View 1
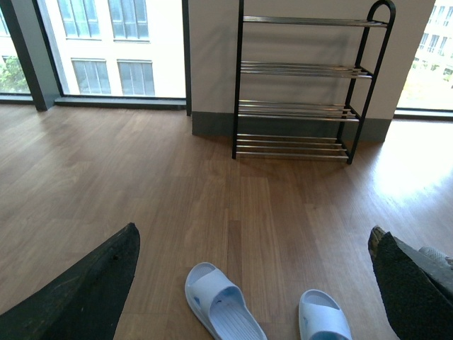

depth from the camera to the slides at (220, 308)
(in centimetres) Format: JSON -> {"answer_cm": 57.6}
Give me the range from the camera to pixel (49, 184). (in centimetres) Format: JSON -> {"answer_cm": 100.4}
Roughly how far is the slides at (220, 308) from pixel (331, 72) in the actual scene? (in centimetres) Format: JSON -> {"answer_cm": 94.6}
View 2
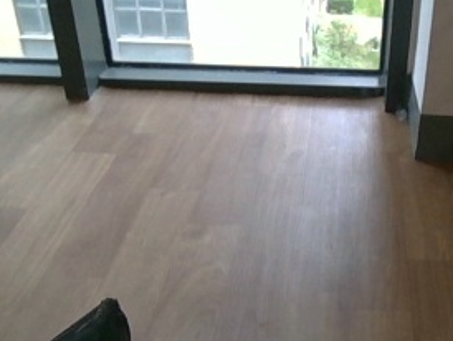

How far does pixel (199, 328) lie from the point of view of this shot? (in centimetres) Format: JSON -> {"answer_cm": 94.9}
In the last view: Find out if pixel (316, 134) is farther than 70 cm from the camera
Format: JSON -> {"answer": true}
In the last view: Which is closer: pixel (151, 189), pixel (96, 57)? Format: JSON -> {"answer": "pixel (151, 189)"}
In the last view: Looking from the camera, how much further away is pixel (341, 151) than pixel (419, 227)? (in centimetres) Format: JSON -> {"answer_cm": 27.7}
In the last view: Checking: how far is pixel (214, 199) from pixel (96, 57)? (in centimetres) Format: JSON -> {"answer_cm": 77.6}
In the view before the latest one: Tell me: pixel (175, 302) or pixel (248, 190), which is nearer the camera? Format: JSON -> {"answer": "pixel (175, 302)"}
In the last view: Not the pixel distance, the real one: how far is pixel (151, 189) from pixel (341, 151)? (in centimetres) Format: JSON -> {"answer_cm": 40.4}
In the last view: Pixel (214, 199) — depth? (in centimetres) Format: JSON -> {"answer_cm": 125.9}
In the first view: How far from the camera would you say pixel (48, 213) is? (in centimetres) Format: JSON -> {"answer_cm": 86.9}
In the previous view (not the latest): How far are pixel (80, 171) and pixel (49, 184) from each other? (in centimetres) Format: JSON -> {"answer_cm": 11.5}
